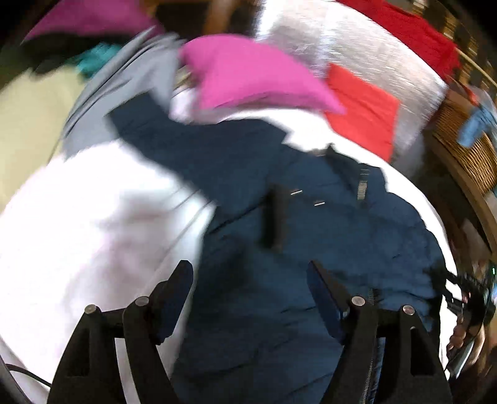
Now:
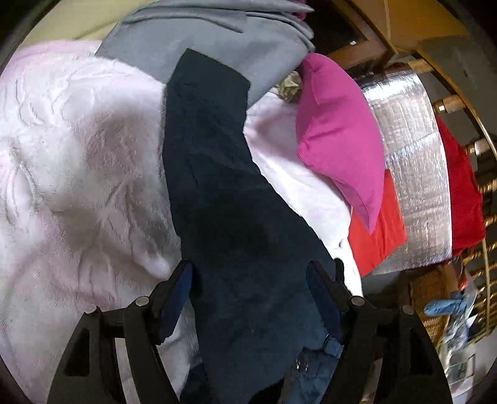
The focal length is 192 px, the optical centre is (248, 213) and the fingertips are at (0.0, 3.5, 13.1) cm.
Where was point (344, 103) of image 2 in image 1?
[218, 54]
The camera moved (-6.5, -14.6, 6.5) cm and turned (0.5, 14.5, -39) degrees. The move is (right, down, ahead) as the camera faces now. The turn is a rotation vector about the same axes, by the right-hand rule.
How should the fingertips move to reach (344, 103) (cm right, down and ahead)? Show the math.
In image 1: (218, 54)
Lens distortion: too large to triangulate
Depth ~ 22.9 cm
Right of the camera ~ 14.7 cm
Down from the camera ~ -16.7 cm
Offset = (right, down, depth) - fingertips = (14.7, -16.7, 22.9) - (0.0, 3.5, 13.1) = (14.7, -20.2, 9.8) cm
Would closing now pinch that exact spot? no
